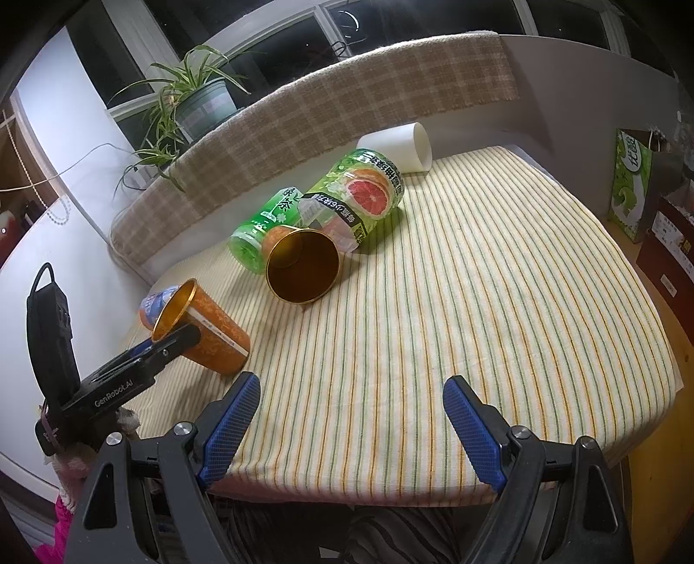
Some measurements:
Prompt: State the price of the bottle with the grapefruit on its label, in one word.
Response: Unknown

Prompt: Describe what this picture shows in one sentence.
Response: Black gripper jaws with blue pads face a table with a striped cloth, where cups and bottles are lying near a potted plant by a window, while another gripper at the left holds an orange cup.

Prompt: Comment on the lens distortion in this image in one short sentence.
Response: The wide-angle lens visibly curves the scene and darkens the corners.

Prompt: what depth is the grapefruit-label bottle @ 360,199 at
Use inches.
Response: roughly 9.6in

